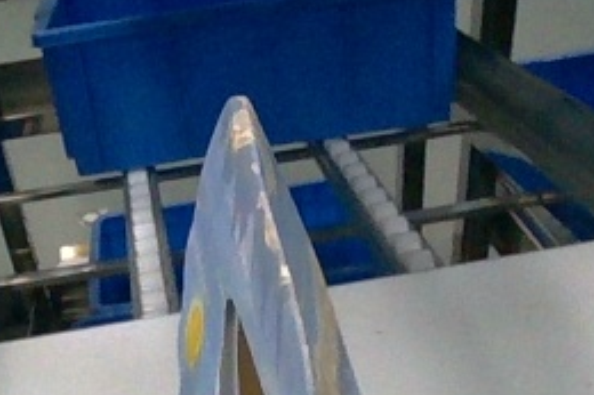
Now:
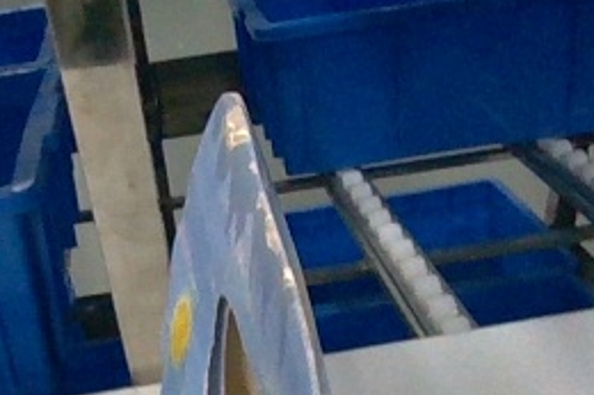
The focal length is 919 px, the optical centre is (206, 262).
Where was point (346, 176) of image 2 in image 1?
[131, 177]
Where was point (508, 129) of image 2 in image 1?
[293, 129]
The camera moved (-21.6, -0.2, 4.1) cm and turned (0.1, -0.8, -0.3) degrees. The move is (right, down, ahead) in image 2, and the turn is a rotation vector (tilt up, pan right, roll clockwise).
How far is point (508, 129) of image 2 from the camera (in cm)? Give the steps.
Same point in image 1: (293, 129)
Lens distortion: small
With the camera's turn undone = (293, 129) rotated by (-0.1, 0.8, 0.3) degrees = (307, 131)
Shift in x = 307 - 508 = -201 px
Pixels from centre = 307 - 206 = 101 px
Depth = (focal length × move right - pixels from centre × move ahead) / shift = (919 × (-21.6) - 101 × 4.1) / (-201) = (-19850.4 - 414.1) / (-201) = -20264.5 / (-201) = 100.8 cm
